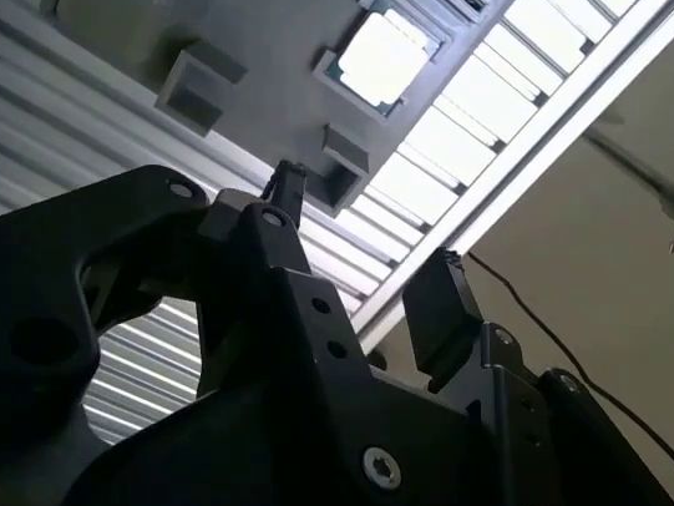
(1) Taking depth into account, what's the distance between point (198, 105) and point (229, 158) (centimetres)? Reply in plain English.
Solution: Straight-line distance, point (198, 105) to point (229, 158): 4.8 cm.
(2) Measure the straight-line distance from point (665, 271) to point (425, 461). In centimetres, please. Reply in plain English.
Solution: The distance separating point (665, 271) and point (425, 461) is roughly 155.3 cm.
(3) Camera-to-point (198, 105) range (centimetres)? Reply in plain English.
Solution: Relative to the camera, point (198, 105) sits at a depth of 30.5 cm.
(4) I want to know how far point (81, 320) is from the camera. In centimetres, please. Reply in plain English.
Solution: The z-distance from the camera to point (81, 320) is 6.7 cm.
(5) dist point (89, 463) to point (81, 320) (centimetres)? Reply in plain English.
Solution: Point (81, 320) lies at a distance from point (89, 463) of about 1.8 cm.
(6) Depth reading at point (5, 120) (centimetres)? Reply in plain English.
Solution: The distance from the camera to point (5, 120) is 32.9 cm.
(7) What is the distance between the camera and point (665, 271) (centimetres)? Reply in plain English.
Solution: The distance between the camera and point (665, 271) comes out to 133.7 cm.
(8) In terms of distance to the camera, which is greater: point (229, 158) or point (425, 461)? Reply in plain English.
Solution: Between point (229, 158) and point (425, 461), the one lying at greater depth is point (229, 158).
